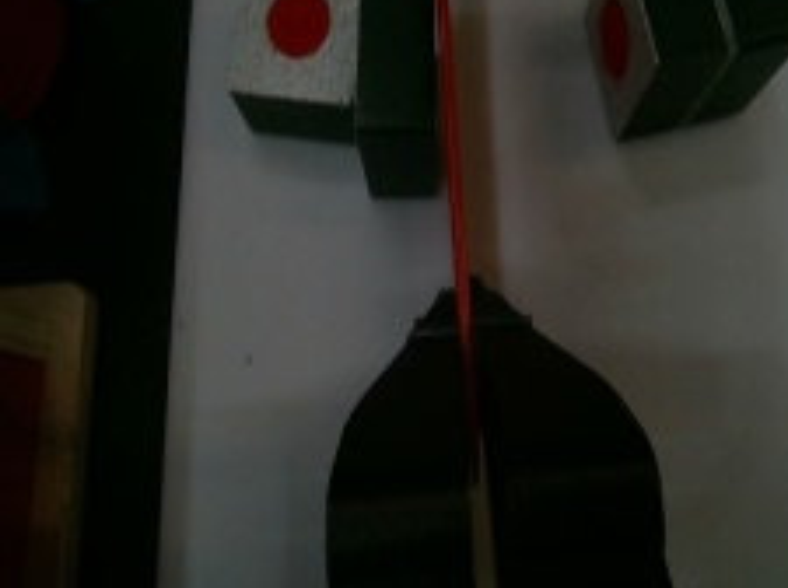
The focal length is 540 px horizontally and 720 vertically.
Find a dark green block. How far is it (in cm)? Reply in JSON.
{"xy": [397, 110], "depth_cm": 12.3}
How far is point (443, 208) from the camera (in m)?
0.150
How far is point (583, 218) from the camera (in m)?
0.150
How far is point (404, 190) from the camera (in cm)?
14.6
